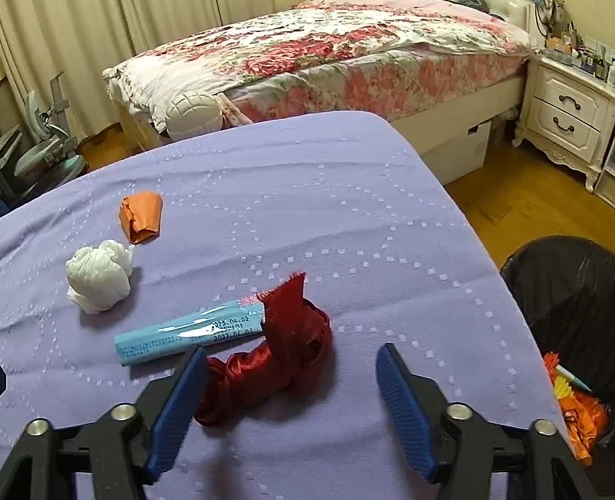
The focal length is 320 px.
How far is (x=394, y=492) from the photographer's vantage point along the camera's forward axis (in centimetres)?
9.0

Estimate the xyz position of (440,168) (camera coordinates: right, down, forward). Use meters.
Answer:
(0.510, -0.316, 1.115)

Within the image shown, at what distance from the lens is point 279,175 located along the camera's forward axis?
237mm

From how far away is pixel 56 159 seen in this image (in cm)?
160.4

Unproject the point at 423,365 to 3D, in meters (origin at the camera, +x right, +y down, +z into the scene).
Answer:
(0.051, 0.049, 0.124)

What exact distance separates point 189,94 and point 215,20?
8.594 ft

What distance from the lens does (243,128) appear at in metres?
0.31

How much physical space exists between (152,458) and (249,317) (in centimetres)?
9.8

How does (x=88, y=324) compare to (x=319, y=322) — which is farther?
(x=88, y=324)

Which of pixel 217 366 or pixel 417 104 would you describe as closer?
pixel 217 366

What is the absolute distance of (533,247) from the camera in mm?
256

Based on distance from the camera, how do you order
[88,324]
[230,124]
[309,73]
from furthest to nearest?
[309,73] → [230,124] → [88,324]

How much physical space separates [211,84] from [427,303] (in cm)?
51.7

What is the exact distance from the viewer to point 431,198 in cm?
19.9

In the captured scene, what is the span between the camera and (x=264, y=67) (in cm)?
52.7

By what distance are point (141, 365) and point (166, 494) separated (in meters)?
0.07

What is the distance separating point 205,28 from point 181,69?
93.54 inches

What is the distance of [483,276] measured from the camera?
5.98 inches

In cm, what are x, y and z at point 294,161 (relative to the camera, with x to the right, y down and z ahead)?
(-1.0, -7.1, 24.8)

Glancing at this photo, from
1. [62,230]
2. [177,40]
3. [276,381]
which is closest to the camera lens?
[276,381]

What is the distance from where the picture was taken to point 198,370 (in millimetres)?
99

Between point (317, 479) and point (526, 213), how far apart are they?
1.33 meters

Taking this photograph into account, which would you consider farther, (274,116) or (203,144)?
(274,116)
